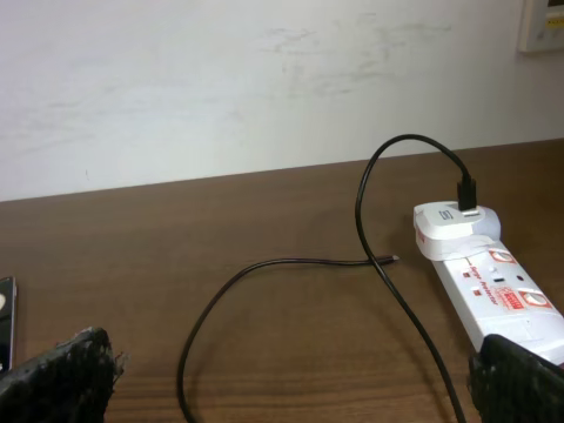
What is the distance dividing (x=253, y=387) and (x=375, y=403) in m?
0.089

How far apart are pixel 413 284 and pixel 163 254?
284 mm

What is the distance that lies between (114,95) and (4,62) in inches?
6.10

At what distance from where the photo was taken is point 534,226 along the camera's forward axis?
40.9cm

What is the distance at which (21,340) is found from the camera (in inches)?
14.32

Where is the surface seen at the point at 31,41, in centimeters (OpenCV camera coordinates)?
(-35.2, -23.9, 54.5)

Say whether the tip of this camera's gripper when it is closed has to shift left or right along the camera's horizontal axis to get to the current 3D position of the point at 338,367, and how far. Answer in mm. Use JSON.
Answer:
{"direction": "right", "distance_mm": 40}

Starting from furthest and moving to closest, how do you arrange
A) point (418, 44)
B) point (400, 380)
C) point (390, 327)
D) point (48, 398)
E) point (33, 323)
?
point (418, 44)
point (33, 323)
point (390, 327)
point (400, 380)
point (48, 398)

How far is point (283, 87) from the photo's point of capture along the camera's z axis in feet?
1.872

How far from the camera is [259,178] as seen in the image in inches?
24.28

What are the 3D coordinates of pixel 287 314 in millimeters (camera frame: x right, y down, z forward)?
(5, 93, 345)

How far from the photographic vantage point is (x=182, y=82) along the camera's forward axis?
569mm

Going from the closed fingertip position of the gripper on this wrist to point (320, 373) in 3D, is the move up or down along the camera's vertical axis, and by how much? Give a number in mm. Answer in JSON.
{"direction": "down", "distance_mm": 88}

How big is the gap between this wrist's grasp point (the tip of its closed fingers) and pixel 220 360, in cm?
23.9

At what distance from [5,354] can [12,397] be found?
13.91 inches

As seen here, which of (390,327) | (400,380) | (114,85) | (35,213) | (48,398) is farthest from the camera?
(35,213)

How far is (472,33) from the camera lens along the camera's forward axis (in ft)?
1.733

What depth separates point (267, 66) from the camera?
1.822 ft

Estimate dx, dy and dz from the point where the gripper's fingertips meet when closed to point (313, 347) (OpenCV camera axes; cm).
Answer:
(2.2, 7.6, 21.5)

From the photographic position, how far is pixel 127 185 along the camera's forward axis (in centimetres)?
65.5

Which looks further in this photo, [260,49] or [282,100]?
[282,100]

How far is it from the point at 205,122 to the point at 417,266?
0.389 m

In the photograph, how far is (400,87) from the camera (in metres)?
0.567

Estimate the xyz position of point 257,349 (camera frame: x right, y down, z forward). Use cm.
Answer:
(-1.9, 11.4, 31.5)

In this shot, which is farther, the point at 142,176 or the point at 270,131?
the point at 142,176

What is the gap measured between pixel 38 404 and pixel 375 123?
0.585m

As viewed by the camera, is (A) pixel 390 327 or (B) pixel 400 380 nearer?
(B) pixel 400 380
